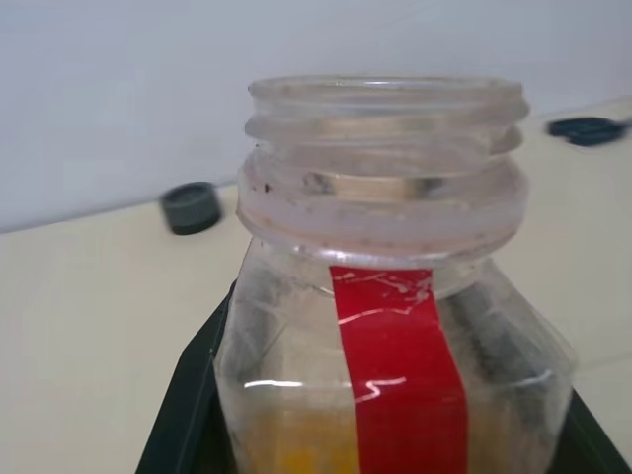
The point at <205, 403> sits 6.2 cm from the camera.
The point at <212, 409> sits 6.2 cm from the camera.
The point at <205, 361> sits 6.8 cm from the camera.
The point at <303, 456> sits 7.0 cm from the camera.
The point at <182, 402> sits 6.3 cm from the camera.
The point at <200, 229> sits 40.0 cm from the camera.
